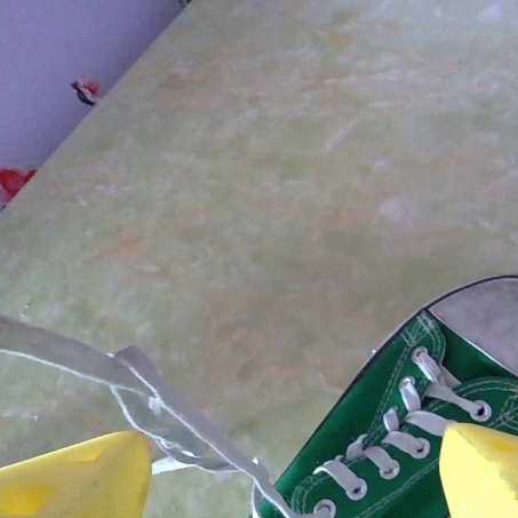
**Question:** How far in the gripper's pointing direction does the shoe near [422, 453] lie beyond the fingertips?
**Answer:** about 7.8 cm

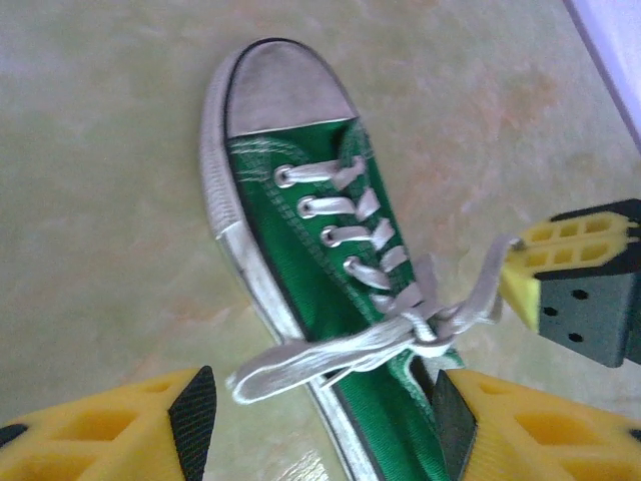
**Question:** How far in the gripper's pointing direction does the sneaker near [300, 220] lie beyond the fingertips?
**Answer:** about 9.2 cm

